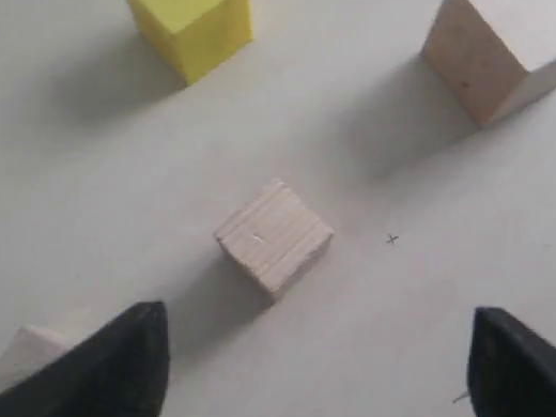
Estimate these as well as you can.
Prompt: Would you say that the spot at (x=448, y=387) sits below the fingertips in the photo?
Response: Yes.

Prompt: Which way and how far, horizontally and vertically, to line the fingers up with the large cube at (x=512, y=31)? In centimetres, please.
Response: Move 11.2cm to the right and 5.7cm up to align with the large cube at (x=512, y=31).

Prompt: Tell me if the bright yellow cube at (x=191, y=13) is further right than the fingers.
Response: no

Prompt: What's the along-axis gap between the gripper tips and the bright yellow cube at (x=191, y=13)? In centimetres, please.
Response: About 24.6cm along the axis.

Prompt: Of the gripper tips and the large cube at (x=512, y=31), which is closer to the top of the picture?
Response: The large cube at (x=512, y=31) is nearer the top of the picture than the gripper tips.

